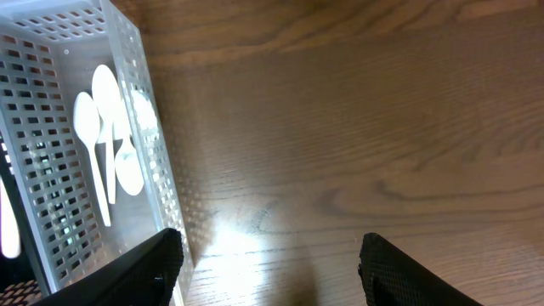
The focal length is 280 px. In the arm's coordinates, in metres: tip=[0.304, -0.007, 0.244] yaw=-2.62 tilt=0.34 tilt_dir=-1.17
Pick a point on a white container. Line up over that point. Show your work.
White container: at (65, 36)
Spot straight below the gripper: (261, 161)
Offset right in the image ≈ -0.224 m
Offset up in the image ≈ 0.144 m
Image right, in the arm's axes = (cos(yaw), sin(yaw)) = (cos(-2.62), sin(-2.62)) = (-0.867, -0.498)
Image up, in the arm's axes = (-sin(yaw), cos(yaw)) = (0.498, -0.867)
Move = offset right × image right + offset up × image up = -0.224 × (-0.867, -0.498) + 0.144 × (0.498, -0.867) = (0.266, -0.013) m
Target = tip + move = (0.304, -0.007) + (0.266, -0.013) = (0.570, -0.020) m
Length of the move = √(0.266² + (-0.013)²) = 0.266 m
Lined up to begin with (within 0.02 m)? 0.266 ≥ 0.02, so no
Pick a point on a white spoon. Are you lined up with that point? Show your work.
White spoon: at (86, 113)
Spot straight below the gripper: (261, 161)
Offset right in the image ≈ -0.210 m
Offset up in the image ≈ 0.058 m
Image right, in the arm's axes = (cos(yaw), sin(yaw)) = (cos(-2.62), sin(-2.62)) = (-0.867, -0.498)
Image up, in the arm's axes = (-sin(yaw), cos(yaw)) = (0.498, -0.867)
Move = offset right × image right + offset up × image up = -0.210 × (-0.867, -0.498) + 0.058 × (0.498, -0.867) = (0.211, 0.054) m
Target = tip + move = (0.304, -0.007) + (0.211, 0.054) = (0.515, 0.047) m
Length of the move = √(0.211² + 0.054²) = 0.218 m
Lined up (within 0.02 m)? 0.218 ≥ 0.02, so no
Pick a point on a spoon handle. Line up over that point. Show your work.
Spoon handle: at (99, 187)
Spot straight below the gripper: (261, 161)
Offset right in the image ≈ -0.203 m
Offset up in the image ≈ -0.033 m
Image right, in the arm's axes = (cos(yaw), sin(yaw)) = (cos(-2.62), sin(-2.62)) = (-0.867, -0.498)
Image up, in the arm's axes = (-sin(yaw), cos(yaw)) = (0.498, -0.867)
Move = offset right × image right + offset up × image up = -0.203 × (-0.867, -0.498) + (-0.033) × (0.498, -0.867) = (0.160, 0.130) m
Target = tip + move = (0.304, -0.007) + (0.160, 0.130) = (0.464, 0.123) m
Length of the move = √(0.160² + 0.130²) = 0.206 m
Lined up to begin with (within 0.02 m)? 0.206 ≥ 0.02, so no
